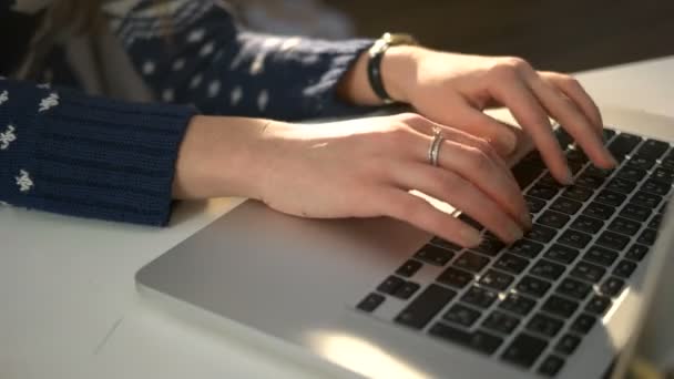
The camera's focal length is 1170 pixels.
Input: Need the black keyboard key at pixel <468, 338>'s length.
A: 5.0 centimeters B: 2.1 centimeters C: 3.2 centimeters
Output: C
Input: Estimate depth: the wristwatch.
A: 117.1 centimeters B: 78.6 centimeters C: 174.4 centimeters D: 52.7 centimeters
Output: B
